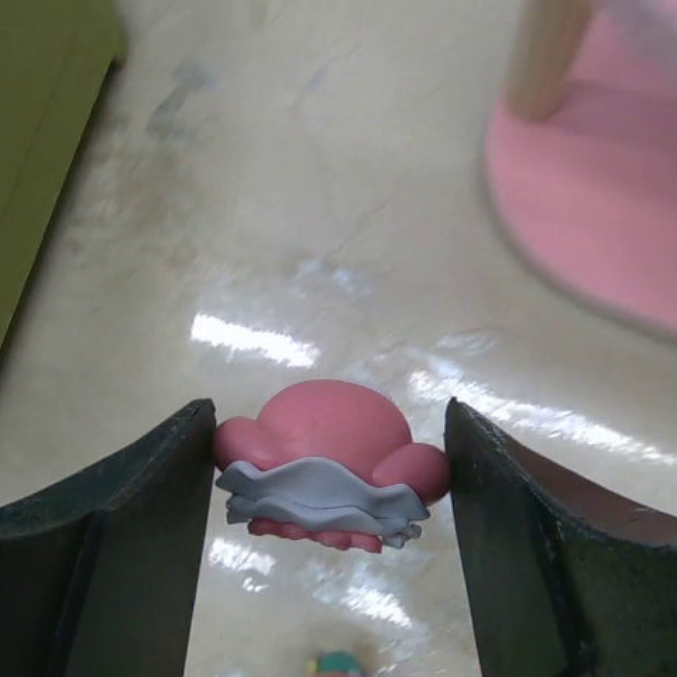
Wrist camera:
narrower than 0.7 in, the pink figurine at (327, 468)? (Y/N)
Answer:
N
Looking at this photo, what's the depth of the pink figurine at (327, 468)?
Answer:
11.6 cm or so.
